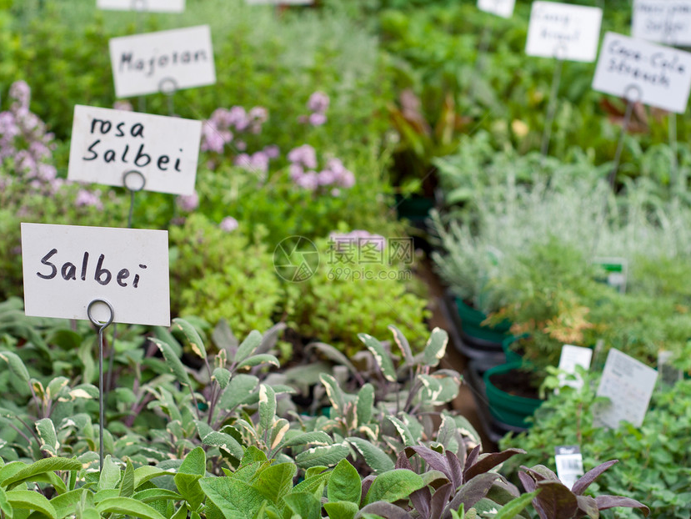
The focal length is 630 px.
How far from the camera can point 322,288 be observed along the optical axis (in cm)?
180

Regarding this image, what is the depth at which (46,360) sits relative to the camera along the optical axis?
155 cm

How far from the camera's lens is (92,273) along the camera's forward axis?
1.04 metres

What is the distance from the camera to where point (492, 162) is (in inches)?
135

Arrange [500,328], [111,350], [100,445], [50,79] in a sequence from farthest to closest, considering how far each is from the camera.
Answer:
[50,79] > [500,328] > [111,350] > [100,445]

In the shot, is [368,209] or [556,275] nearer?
[556,275]

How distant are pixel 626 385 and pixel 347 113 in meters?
1.86

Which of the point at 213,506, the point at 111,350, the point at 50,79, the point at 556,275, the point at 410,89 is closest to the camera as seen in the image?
the point at 213,506

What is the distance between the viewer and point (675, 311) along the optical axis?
1.96 meters

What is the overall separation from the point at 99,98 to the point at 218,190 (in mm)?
1167

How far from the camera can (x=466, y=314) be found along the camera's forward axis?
2279mm

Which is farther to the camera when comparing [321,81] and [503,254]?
[321,81]

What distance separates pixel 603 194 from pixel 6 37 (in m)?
2.87

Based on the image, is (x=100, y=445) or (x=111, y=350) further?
(x=111, y=350)

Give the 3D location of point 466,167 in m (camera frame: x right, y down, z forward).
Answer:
(0.57, -0.43, 2.95)

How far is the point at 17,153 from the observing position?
6.99 feet

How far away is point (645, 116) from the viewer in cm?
384

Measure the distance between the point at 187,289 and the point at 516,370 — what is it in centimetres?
106

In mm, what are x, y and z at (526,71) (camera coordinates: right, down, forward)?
(1232, -1281, 4274)

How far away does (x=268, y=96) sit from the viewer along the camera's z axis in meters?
2.92

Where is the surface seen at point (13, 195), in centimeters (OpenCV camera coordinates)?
(-104, -20, 197)

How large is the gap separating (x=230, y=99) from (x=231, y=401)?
1918 millimetres

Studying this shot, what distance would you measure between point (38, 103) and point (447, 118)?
2.00 m
